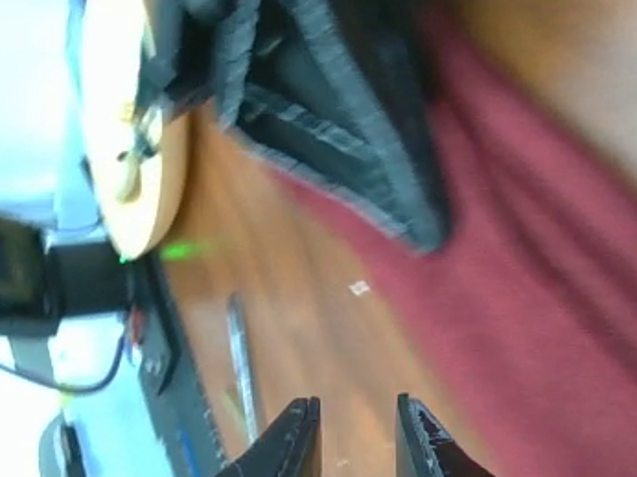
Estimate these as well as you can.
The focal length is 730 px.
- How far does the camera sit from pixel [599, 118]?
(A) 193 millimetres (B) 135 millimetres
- (A)
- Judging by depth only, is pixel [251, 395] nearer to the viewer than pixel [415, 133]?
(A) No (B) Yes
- (A)
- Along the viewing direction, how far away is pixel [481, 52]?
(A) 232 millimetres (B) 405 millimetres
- (A)
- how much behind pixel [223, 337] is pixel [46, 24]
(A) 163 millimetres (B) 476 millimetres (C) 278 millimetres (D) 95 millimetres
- (C)
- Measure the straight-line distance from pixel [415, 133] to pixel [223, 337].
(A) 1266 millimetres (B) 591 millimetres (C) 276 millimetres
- (C)
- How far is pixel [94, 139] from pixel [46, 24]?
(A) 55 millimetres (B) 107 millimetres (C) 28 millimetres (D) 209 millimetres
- (D)
